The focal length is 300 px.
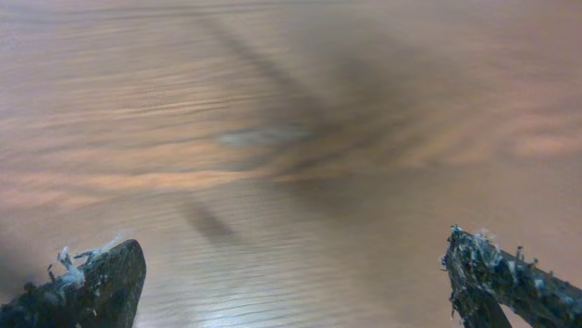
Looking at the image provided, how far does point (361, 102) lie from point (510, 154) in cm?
14.7

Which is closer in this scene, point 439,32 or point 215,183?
point 215,183

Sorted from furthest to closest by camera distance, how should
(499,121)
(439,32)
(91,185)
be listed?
(439,32) → (499,121) → (91,185)

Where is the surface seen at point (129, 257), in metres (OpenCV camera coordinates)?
(-0.047, 0.027, 0.086)

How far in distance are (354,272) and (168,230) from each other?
0.161 meters

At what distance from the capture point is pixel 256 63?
0.307 m

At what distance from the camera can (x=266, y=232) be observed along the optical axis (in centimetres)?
25.6

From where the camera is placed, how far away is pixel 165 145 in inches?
10.94

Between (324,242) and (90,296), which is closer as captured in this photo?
(90,296)

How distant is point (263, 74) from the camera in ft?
0.995

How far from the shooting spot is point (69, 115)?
11.24 inches

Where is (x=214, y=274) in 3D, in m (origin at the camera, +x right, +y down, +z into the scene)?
(-0.063, 0.091, 0.245)

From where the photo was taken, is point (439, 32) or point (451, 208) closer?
point (451, 208)

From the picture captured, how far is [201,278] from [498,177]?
0.910 ft

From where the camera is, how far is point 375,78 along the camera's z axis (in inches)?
11.98

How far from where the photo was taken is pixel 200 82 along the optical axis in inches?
11.77

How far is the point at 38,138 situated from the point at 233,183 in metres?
0.192

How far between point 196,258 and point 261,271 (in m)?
0.055

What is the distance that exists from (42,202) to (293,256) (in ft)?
0.743

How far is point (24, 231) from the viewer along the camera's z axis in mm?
252

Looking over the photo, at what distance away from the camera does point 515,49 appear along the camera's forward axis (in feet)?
1.046

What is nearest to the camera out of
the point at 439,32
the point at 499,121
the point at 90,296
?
the point at 90,296

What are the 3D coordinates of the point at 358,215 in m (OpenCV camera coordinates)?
(0.059, 0.045, 0.262)
